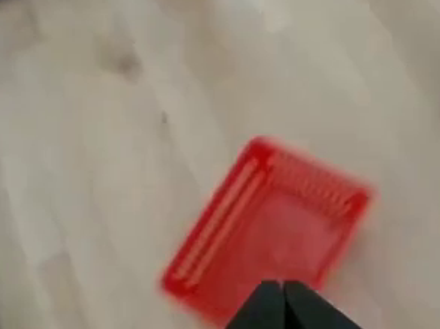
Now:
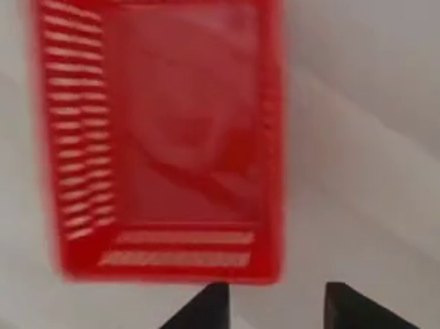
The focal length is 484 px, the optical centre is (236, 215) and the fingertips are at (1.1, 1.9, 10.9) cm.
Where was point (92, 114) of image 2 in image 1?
[223, 229]
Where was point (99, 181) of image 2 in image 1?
[202, 263]
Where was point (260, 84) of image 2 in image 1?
[323, 265]
